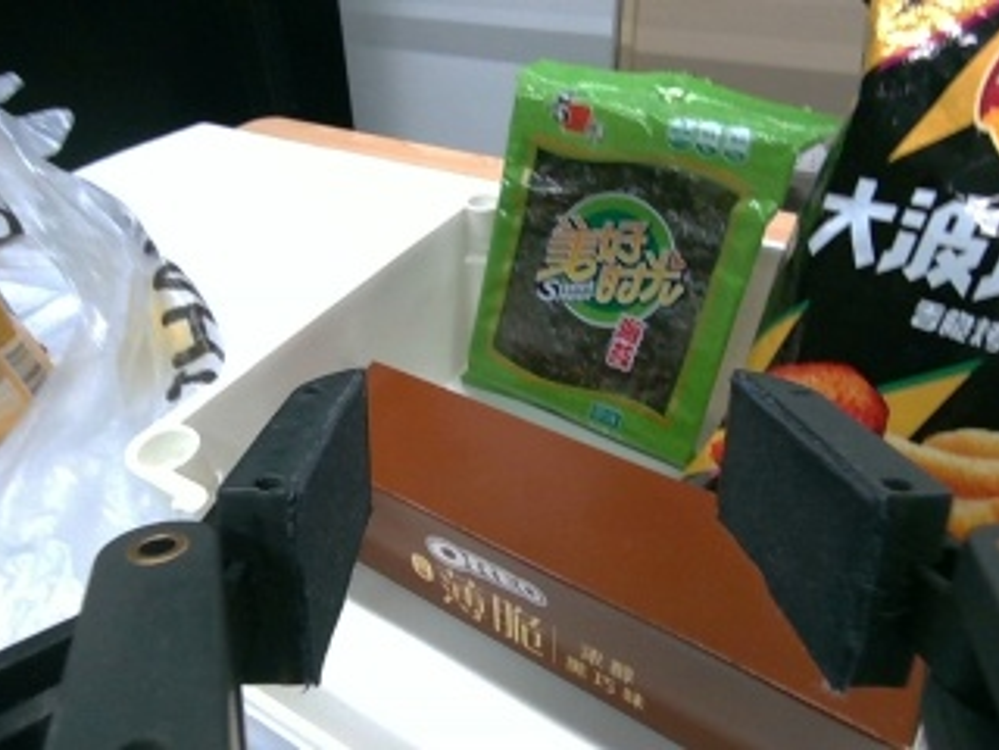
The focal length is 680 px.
Input: Which direction must the green packet be moved, horizontally, to be centred in the photograph?
a. right
b. left
Output: b
Input: is the green packet more than 7 in across
a. No
b. Yes
Output: a
Input: Which way in the image, up or down, should the robot move the brown Oreo box at (566, 548) to put it at the green packet?
a. down
b. up
Output: b
